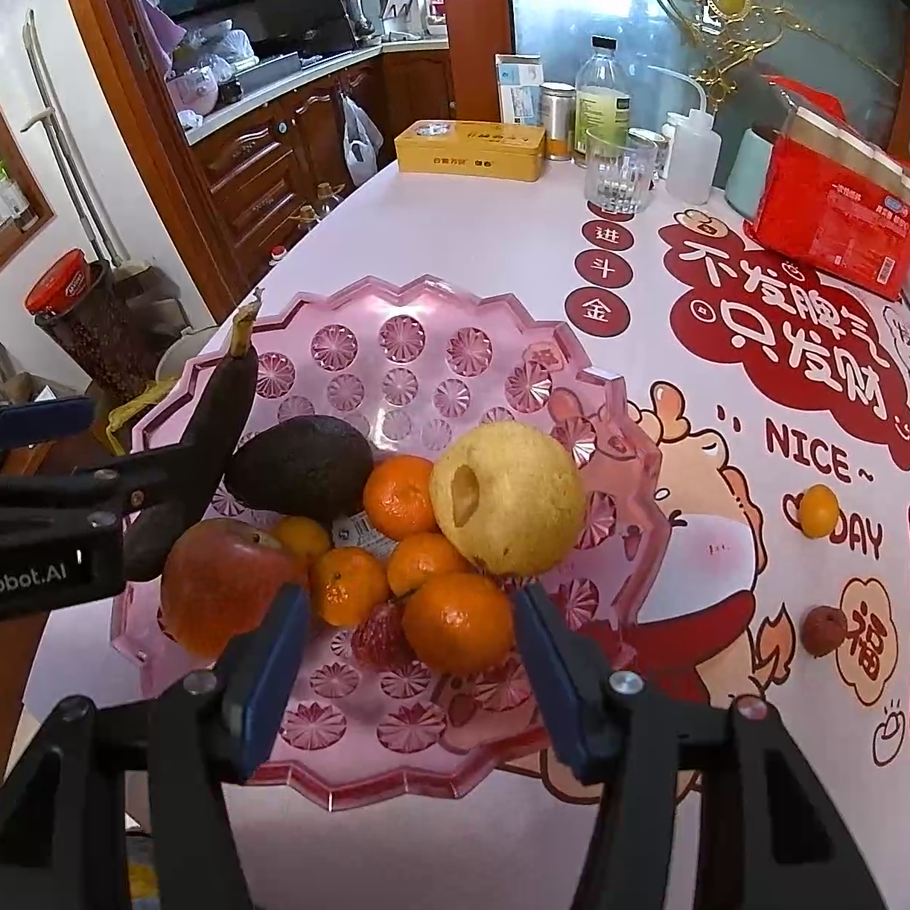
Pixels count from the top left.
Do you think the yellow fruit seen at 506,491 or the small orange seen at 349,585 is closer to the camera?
Closer: the yellow fruit
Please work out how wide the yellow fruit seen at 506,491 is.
67 millimetres, roughly.
